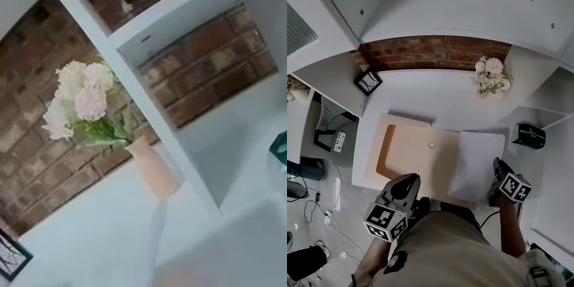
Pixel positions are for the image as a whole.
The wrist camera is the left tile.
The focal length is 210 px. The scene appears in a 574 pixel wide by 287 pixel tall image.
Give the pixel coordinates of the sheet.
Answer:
[155,245]

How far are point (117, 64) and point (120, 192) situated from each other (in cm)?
35.5

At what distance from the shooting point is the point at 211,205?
10.46 inches

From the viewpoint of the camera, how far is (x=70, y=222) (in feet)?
1.831

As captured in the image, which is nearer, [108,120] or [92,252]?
[108,120]

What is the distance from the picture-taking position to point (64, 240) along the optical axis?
1.842 ft

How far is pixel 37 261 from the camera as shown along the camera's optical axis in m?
0.555

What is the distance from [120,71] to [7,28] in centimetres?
40.7

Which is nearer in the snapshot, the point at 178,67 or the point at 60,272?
the point at 60,272

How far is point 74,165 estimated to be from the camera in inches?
23.66

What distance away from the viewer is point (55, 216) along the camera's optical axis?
0.564 metres

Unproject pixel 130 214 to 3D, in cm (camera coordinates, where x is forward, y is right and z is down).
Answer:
(44.7, -3.0, 15.5)

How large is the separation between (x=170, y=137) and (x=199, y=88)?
325 mm

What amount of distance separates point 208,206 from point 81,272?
282mm

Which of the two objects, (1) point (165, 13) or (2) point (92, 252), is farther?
(2) point (92, 252)

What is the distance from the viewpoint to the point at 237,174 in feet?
1.068

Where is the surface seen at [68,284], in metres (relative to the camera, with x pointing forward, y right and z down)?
(0.338, -0.151, 0.269)

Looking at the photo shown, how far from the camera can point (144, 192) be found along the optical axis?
1.620 ft
